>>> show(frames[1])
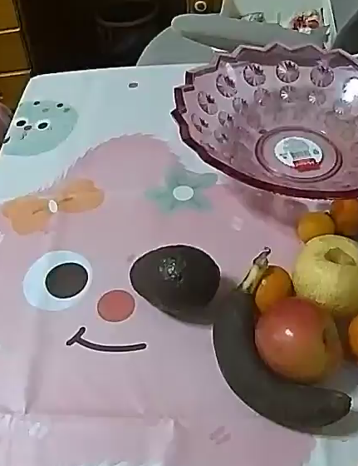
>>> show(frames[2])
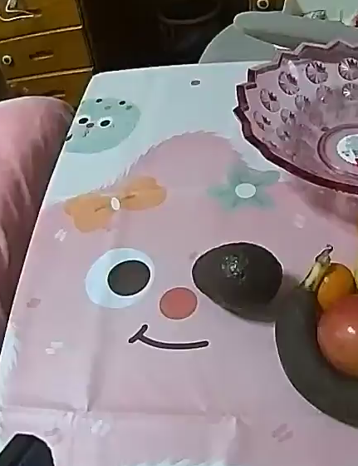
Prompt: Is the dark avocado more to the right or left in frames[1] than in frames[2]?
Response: left

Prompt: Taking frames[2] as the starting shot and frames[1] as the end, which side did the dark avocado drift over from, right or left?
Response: right

